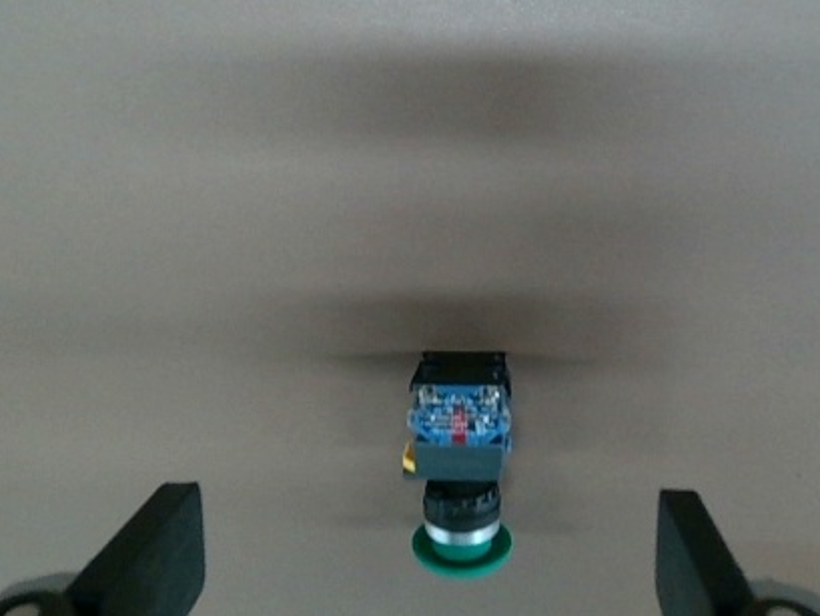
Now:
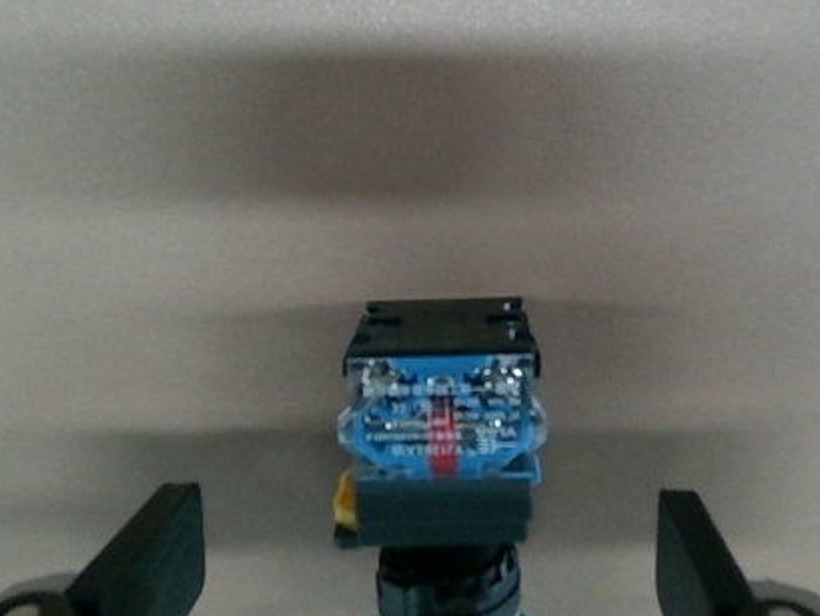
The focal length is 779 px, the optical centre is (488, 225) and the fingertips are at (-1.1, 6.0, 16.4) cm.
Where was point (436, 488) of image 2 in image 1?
[455, 451]
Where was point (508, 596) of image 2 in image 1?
[493, 510]
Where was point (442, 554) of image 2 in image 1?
[457, 484]
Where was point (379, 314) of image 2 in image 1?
[429, 359]
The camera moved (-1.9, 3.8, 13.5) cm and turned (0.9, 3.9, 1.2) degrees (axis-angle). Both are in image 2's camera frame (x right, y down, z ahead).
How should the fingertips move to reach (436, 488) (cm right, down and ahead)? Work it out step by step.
In image 1: (455, 451)
Lens distortion: small, but the point shifts too little to triangulate reliably
Depth by eye: about 13.7 cm
Right of the camera = (x - centre x) * depth / focal length = (436 - 488) * 13.7 / 779 = -0.9 cm
Down from the camera = (y - centre y) * depth / focal length = (488 - 225) * 13.7 / 779 = 4.6 cm
Offset = (right, down, depth) - fingertips = (-0.9, 4.6, 13.7) - (-1.1, 6.0, 16.4) = (0.2, -1.4, -2.7) cm
Between the fingers? maybe
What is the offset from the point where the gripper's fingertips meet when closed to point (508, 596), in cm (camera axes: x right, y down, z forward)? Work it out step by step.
In image 1: (493, 510)
Lens distortion: small
Without the rotation = (493, 510) rotated by (-0.9, -3.9, -1.2) degrees = (446, 525)
Disparity in y = 525 - 596 = -71 px
Pixels from centre = 525 - 225 = 300 px
Depth = (focal length * move down - pixels from centre * move ahead) / disparity = (779 * 3.8 - 300 * 13.5) / (-71) = (2960.2 - 4050) / (-71) = -1089.8 / (-71) = 15.3 cm
Right of the camera = (x - centre x) * depth / focal length = (508 - 488) * 15.3 / 779 = 0.4 cm
Down from the camera = (y - centre y) * depth / focal length = (596 - 225) * 15.3 / 779 = 7.3 cm
Offset = (right, down, depth) - fingertips = (0.4, 7.3, 15.3) - (-1.1, 6.0, 16.4) = (1.5, 1.3, -1.1) cm
Between the fingers? maybe
